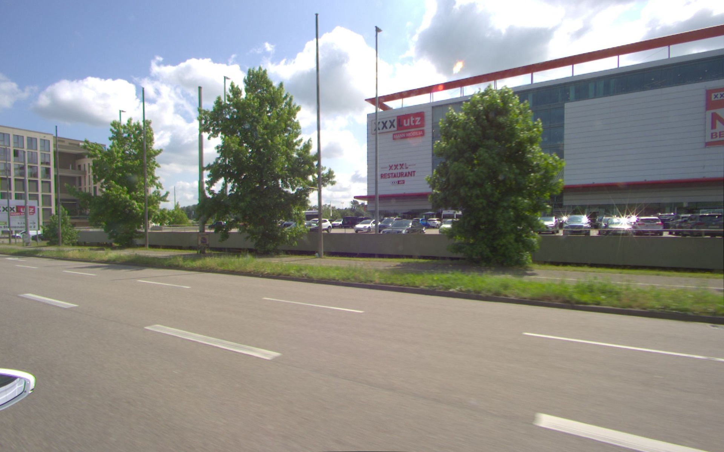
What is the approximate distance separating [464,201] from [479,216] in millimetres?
1066

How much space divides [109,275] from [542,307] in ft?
45.8

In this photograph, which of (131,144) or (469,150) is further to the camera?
(131,144)

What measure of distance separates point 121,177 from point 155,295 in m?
24.4

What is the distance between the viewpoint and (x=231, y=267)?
14.0 meters

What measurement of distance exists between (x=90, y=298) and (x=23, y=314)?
1694 mm

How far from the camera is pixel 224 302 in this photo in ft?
27.1

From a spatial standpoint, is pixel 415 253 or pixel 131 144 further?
pixel 131 144

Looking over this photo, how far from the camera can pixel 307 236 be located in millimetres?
26808

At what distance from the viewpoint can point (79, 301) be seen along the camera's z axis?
27.6 ft

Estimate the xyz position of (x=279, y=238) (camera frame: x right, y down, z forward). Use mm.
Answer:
(-4800, 286, 21340)

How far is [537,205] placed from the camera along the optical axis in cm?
1387

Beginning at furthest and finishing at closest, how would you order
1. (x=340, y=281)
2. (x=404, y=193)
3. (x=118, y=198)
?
1. (x=404, y=193)
2. (x=118, y=198)
3. (x=340, y=281)

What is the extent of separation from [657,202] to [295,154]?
61253mm

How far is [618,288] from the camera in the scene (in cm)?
825

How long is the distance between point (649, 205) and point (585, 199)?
28.5 feet

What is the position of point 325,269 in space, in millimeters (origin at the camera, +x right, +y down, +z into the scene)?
(-1241, 1163, 12292)

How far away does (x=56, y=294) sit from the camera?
30.3 ft

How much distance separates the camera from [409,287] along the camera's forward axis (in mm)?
10013

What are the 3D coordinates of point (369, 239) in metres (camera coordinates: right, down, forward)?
(0.46, 0.41, 24.08)

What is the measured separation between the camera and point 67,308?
7601 mm

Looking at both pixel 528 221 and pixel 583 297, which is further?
pixel 528 221

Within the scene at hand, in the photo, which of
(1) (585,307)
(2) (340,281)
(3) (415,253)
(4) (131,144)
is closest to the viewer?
(1) (585,307)
